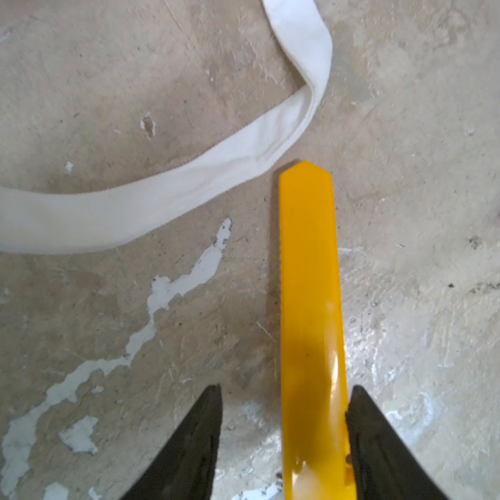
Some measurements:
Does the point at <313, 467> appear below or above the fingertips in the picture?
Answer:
In the picture, the point at <313, 467> is below the fingertips.
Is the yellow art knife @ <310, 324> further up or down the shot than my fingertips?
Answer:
In the shot, the yellow art knife @ <310, 324> appears further up.
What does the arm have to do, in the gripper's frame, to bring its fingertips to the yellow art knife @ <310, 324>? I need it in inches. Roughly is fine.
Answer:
Right: 0 inches, then up: 0 inches, then forward: 1 inch.
